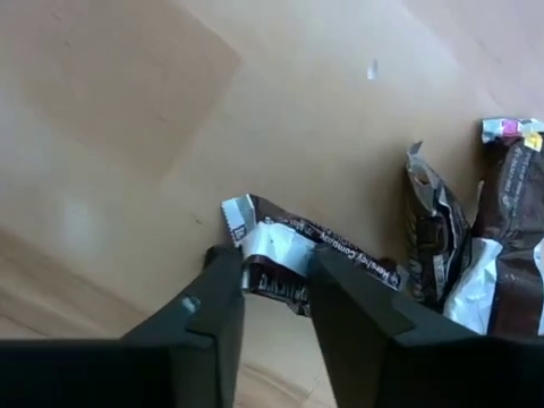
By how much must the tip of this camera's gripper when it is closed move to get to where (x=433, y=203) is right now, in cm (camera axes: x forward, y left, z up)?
(0.0, -4.3, 1.8)

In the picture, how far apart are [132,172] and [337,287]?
0.061 m

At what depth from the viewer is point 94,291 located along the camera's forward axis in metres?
0.101

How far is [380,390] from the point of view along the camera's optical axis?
0.215 ft

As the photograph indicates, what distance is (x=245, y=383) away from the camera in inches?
4.74

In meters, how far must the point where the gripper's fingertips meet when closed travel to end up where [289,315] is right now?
0.022

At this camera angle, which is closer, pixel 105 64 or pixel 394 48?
pixel 105 64

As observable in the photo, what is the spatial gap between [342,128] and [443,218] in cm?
4.0

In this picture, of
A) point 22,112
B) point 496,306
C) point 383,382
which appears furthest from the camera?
point 496,306

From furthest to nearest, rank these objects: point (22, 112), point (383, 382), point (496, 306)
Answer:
point (496, 306), point (22, 112), point (383, 382)

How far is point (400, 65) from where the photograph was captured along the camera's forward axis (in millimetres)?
118

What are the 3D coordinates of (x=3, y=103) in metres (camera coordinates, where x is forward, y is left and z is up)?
(0.087, 0.067, 0.025)

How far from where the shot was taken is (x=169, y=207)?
0.103 meters

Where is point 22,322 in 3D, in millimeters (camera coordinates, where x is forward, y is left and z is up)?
(96, 69, -33)

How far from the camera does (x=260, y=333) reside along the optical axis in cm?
11.9

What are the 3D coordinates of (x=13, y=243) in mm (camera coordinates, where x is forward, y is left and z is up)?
(92, 68, -10)

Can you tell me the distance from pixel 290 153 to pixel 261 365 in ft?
0.228

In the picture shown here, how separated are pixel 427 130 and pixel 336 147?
3.4cm

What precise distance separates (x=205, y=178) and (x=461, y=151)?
0.290 ft

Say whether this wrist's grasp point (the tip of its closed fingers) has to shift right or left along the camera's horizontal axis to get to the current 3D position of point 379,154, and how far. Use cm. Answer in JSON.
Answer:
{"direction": "right", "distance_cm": 3.1}

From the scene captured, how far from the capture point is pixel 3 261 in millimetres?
93

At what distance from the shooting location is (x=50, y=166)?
92mm

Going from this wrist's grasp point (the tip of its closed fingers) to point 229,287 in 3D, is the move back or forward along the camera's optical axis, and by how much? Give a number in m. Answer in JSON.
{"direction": "back", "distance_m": 0.034}

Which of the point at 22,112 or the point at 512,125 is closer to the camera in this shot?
the point at 22,112

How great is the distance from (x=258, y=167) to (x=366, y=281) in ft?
0.151

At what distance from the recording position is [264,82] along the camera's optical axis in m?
0.106

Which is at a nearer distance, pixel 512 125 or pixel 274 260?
pixel 274 260
